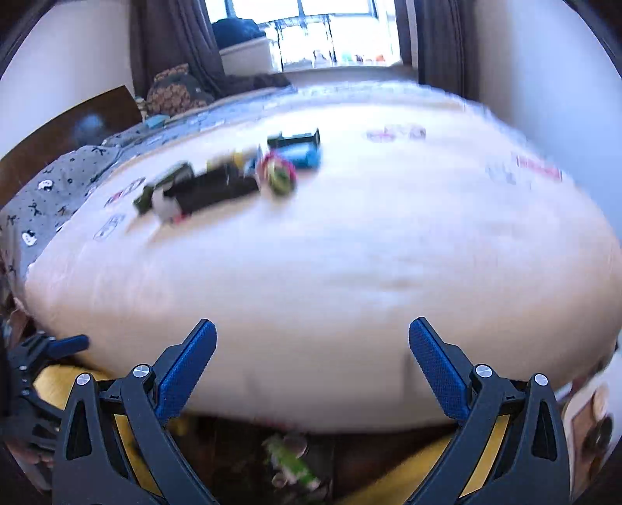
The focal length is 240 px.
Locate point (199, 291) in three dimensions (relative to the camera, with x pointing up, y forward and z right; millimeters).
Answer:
(-27, 165, -82)

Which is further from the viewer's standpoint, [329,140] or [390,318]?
[329,140]

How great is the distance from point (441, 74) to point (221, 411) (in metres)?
1.831

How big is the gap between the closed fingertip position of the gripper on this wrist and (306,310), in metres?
0.016

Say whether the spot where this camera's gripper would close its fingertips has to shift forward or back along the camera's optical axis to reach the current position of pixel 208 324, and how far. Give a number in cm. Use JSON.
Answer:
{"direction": "back", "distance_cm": 2.9}

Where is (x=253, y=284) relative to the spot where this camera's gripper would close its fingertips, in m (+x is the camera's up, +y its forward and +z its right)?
(0.016, 0.033, -0.040)

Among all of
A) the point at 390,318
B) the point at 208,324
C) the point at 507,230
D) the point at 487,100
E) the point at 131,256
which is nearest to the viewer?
the point at 208,324

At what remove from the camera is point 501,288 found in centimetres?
12.4

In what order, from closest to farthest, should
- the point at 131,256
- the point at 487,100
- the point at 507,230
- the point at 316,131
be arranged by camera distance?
1. the point at 507,230
2. the point at 131,256
3. the point at 316,131
4. the point at 487,100

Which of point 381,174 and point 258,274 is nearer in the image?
point 258,274

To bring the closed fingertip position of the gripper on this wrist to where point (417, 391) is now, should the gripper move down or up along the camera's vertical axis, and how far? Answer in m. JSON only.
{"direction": "down", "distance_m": 0.041}

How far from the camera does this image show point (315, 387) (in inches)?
4.80

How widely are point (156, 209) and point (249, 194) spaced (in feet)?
0.384

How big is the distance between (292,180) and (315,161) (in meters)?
0.056

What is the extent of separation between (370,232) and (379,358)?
3.73 inches

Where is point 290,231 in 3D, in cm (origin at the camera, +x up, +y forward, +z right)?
(2.0, 19.5, -1.5)

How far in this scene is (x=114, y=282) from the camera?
7.53 inches

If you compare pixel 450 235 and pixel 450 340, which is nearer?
pixel 450 340

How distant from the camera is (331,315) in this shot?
0.140 metres

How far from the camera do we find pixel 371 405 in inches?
4.53

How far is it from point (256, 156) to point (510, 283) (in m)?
0.314

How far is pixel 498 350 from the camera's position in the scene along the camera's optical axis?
0.344ft

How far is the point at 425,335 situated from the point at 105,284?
0.959 feet

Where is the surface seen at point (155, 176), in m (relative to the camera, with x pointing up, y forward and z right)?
(0.171, 0.416, -0.331)

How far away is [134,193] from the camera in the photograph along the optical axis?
1.222 ft

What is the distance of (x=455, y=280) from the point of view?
0.136 m

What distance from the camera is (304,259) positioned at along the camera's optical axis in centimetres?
17.0
